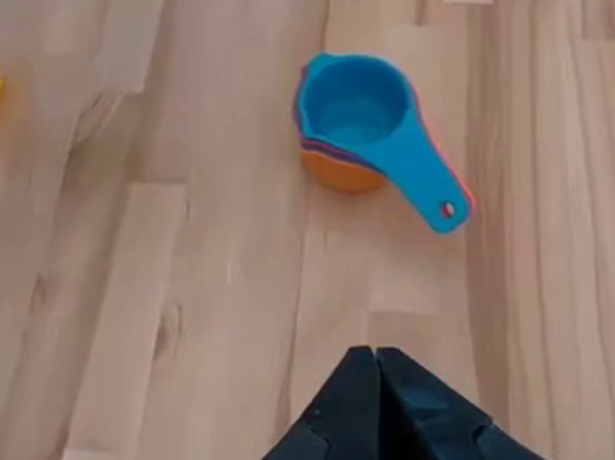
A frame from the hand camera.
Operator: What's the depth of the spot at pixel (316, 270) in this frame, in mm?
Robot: I'd estimate 408 mm.
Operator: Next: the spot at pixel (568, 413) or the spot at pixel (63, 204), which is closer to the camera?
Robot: The spot at pixel (568, 413) is nearer.
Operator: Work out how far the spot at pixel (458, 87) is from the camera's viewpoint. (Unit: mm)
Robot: Roughly 464 mm from the viewpoint.
